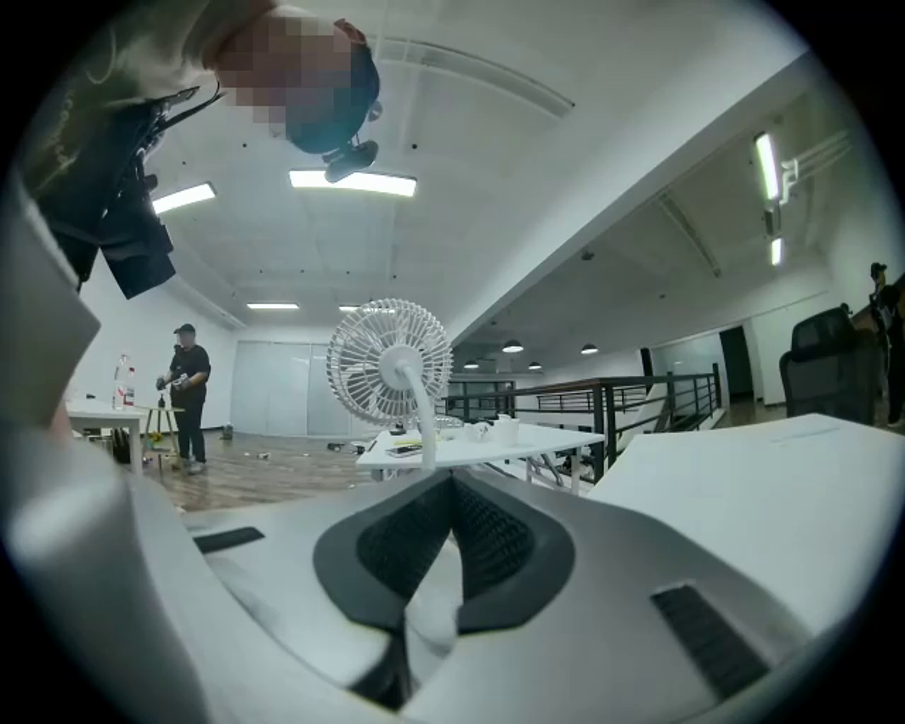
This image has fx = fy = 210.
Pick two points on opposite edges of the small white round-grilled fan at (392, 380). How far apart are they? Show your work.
Real size: about 13.2 cm
Edge pixels: (327, 370), (443, 389)
Size in the image = sqrt((443 - 327)^2 + (389 - 370)^2) = 118 px
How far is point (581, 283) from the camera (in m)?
3.835
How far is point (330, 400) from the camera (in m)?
4.494
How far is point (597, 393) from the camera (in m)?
1.318
